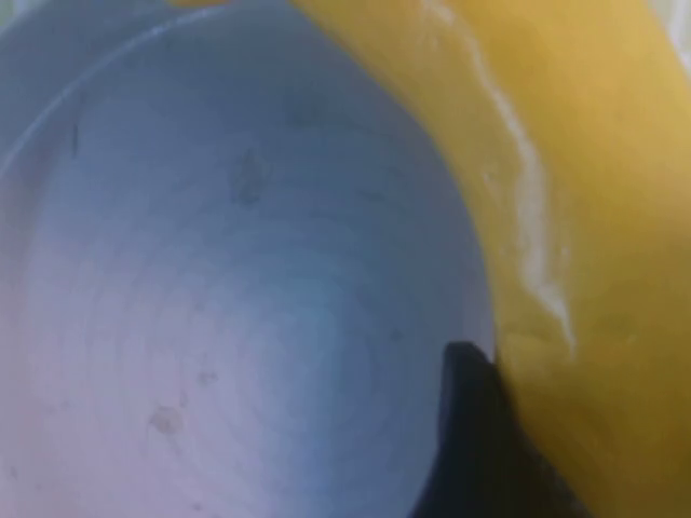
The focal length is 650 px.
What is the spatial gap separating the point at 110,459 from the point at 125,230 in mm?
61

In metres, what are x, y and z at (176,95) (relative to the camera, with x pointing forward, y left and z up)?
(0.166, 0.041, 0.044)

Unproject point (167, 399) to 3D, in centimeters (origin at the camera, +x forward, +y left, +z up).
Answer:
(17.4, 4.5, -3.6)

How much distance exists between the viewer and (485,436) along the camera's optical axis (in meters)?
0.087

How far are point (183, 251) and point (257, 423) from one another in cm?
5.0

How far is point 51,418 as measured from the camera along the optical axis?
0.174 metres

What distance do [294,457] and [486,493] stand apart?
10.9 cm

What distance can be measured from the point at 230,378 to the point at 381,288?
0.047 meters

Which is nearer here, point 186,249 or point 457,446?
point 457,446

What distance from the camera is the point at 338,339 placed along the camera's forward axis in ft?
0.566

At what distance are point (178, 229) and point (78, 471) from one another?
0.232 feet

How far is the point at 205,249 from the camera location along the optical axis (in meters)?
0.171

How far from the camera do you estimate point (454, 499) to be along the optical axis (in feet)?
0.243

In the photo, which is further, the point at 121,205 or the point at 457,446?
the point at 121,205

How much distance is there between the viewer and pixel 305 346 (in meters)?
0.173

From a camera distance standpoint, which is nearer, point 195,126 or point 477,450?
point 477,450

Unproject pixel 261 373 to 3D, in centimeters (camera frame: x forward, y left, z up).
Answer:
(17.4, 2.0, -2.9)

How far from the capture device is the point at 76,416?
175 mm

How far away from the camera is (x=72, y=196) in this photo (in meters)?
0.170

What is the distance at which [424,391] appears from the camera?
173mm

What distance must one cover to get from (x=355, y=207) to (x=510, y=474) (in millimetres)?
99
